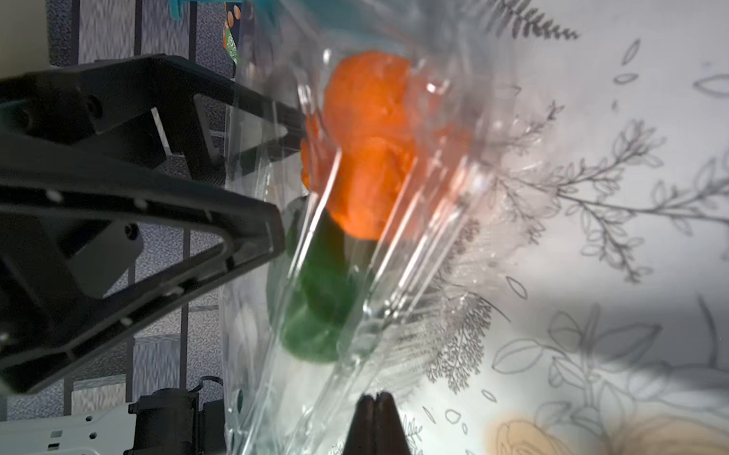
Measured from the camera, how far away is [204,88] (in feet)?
0.531

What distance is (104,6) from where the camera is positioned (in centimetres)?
60.7

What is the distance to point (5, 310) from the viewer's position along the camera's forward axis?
0.267 ft

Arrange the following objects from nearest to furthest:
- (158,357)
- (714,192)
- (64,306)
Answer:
(714,192), (64,306), (158,357)

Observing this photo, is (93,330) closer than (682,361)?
No

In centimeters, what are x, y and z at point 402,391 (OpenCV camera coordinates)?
(1.7, 7.0, 14.9)

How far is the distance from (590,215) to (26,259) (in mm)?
143

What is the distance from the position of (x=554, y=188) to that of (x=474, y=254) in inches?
1.37

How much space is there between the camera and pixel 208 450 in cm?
40.7

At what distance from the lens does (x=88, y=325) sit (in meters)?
0.088

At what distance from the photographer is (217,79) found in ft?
0.541

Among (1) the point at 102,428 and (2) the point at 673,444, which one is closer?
(2) the point at 673,444

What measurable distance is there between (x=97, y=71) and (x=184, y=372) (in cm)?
73.3

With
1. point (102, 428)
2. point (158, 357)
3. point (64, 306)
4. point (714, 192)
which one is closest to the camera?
point (714, 192)

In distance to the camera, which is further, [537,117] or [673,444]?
[537,117]

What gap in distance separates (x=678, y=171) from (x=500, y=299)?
56 mm

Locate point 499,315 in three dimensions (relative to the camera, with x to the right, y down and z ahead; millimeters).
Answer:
(45, 27, 108)

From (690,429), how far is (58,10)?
881 mm

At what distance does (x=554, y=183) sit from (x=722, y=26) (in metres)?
0.042

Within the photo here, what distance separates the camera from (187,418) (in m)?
0.405

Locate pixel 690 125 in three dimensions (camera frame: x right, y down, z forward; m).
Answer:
(0.069, -0.020, 0.067)

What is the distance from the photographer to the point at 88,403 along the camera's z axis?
617 millimetres

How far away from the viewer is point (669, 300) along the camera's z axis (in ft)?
0.227
